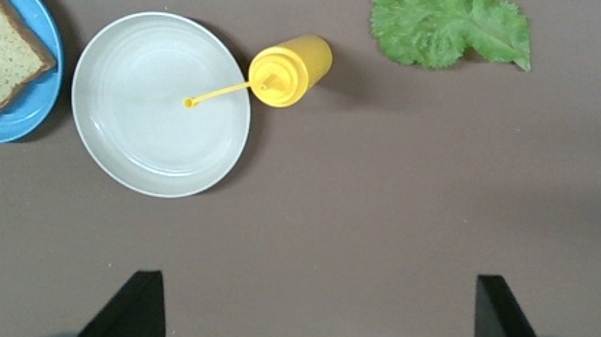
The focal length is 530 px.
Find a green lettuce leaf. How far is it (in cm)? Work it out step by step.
Location: (433, 8)
Edge pixels: (373, 9), (520, 11)
Span in pixels = √((520 - 373)² + (11 - 9)²) = 147 px
Physical span ≈ 14.2 cm
Depth = focal length · physical span / span in pixels = 530 · 14.2 / 147 = 51.2 cm
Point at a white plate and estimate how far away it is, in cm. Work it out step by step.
Location: (146, 62)
Edge pixels: (160, 13), (160, 196)
Span in pixels = 196 - 13 = 183 px
Physical span ≈ 19.7 cm
Depth = focal length · physical span / span in pixels = 530 · 19.7 / 183 = 57.1 cm
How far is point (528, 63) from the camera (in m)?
0.52
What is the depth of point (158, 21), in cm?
54.9
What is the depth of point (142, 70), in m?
0.57
